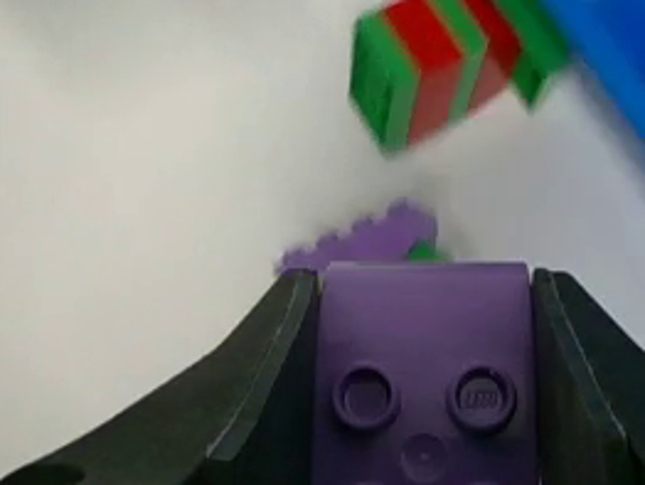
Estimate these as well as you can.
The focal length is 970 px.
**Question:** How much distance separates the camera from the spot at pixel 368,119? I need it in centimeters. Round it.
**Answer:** approximately 39 cm

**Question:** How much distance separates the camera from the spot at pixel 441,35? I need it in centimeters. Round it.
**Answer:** approximately 34 cm

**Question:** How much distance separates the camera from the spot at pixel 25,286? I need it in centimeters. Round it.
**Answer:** approximately 47 cm

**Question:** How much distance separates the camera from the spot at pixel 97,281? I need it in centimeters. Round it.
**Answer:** approximately 46 cm

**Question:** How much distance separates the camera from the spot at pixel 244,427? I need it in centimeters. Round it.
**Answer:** approximately 9 cm

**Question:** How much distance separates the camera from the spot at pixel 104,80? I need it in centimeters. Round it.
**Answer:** approximately 47 cm

